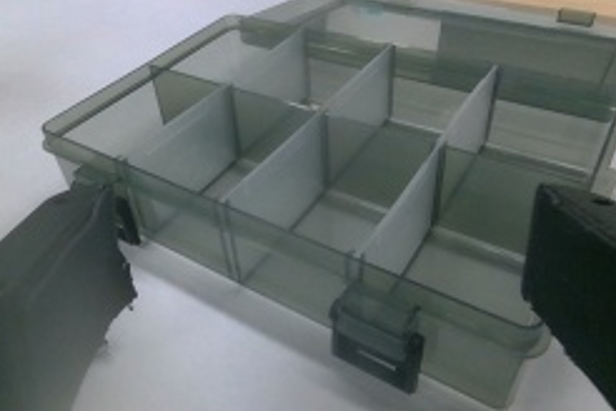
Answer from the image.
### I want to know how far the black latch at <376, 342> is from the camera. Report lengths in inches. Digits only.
5.9

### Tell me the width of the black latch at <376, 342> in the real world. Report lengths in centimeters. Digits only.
2.8

